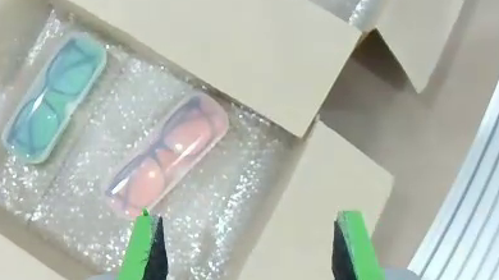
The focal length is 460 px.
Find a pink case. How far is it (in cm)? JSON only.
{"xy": [196, 125], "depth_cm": 53.3}
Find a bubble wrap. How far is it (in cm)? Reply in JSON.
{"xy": [56, 196], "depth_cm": 51.0}
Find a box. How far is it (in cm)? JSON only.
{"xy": [415, 14], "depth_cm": 46.6}
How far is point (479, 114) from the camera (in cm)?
54.6
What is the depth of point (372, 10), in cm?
54.2
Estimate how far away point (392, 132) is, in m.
0.538
